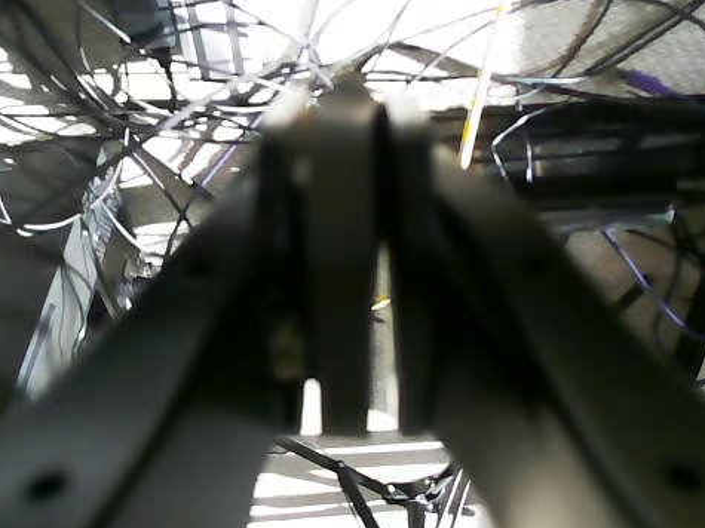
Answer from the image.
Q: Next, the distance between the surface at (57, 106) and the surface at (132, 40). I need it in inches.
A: 7.0 in
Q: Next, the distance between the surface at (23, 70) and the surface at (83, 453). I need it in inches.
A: 30.8 in
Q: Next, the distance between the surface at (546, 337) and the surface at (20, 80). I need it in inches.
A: 31.4 in
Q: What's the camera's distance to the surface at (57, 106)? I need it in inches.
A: 31.3 in
